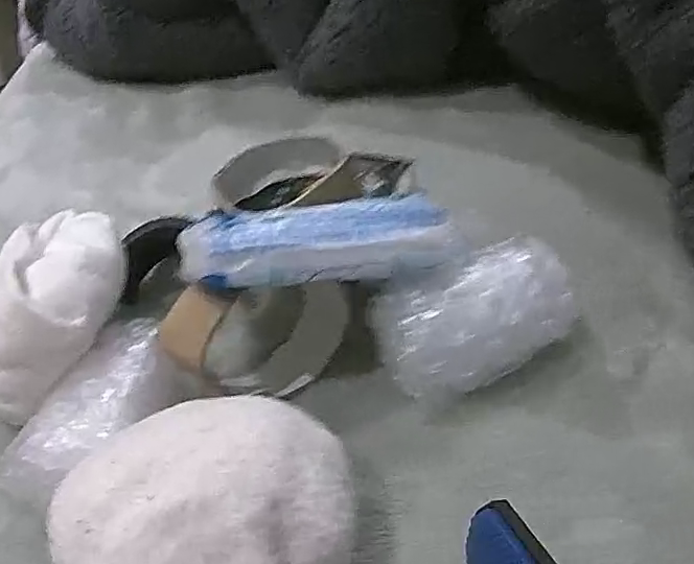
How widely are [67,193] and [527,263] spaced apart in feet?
0.764

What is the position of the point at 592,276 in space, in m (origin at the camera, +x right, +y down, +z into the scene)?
(0.091, -0.003, 0.224)

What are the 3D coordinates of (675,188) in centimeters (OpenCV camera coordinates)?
(13.0, -3.7, 22.6)

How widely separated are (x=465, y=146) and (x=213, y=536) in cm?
22.9

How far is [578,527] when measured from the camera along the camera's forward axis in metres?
0.153

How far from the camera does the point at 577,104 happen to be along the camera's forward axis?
12.71 inches

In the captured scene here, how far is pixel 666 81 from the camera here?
21.8 centimetres

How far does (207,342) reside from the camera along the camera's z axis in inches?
6.82

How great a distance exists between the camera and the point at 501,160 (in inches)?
10.81

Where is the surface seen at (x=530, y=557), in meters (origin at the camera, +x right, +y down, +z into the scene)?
(0.032, 0.044, 0.096)

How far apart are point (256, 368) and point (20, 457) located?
8.1 centimetres

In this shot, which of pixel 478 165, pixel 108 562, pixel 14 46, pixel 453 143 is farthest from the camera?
pixel 14 46

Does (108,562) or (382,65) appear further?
(382,65)

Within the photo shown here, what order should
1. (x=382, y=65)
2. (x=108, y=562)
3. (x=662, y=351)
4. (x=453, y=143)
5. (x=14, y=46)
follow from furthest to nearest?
(x=14, y=46)
(x=382, y=65)
(x=453, y=143)
(x=662, y=351)
(x=108, y=562)

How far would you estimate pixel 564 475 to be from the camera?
16.6cm

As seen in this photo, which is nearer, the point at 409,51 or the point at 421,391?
the point at 421,391

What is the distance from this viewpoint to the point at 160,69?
0.391 m

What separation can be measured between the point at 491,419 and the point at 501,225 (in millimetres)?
90

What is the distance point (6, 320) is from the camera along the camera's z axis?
0.547 feet

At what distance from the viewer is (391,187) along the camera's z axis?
24.8 cm

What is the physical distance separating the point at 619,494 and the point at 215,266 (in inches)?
4.94

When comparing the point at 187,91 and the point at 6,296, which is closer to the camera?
the point at 6,296

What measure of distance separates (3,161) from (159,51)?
12.2 cm
